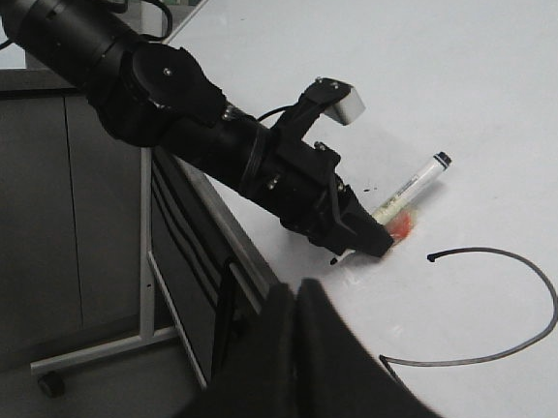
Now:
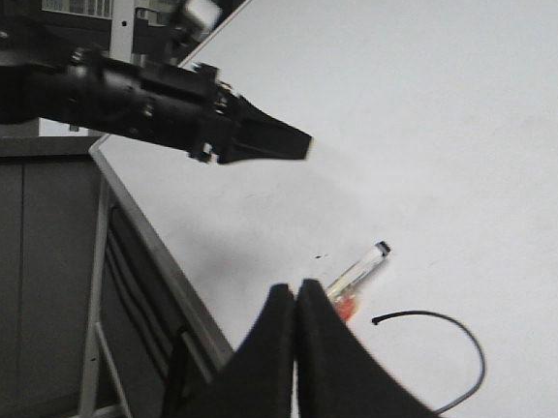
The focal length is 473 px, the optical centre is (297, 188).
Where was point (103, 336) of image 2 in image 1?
[155, 264]
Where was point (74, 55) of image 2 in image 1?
moved
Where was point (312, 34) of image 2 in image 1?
out of view
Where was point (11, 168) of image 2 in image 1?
[53, 102]
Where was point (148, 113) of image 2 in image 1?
moved
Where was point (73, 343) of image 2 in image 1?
[128, 269]
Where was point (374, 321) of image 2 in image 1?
[429, 258]
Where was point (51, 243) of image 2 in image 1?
[100, 175]
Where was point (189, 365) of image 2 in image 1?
[237, 294]
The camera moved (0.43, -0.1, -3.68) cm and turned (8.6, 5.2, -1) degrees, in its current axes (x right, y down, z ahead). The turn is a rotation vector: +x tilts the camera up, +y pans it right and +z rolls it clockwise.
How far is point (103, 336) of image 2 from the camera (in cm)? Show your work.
In image 1: (155, 264)
Lens distortion: small
Corrected for the turn = (155, 264) rotated by (-8.6, -5.2, 1) degrees = (98, 340)
Parallax in x = 98 − 103 = -5 px, too small to triangulate
Depth ≈ 105.0 cm
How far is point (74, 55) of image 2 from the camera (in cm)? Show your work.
In image 1: it moved, so can't triangulate
Depth ≈ 33.2 cm
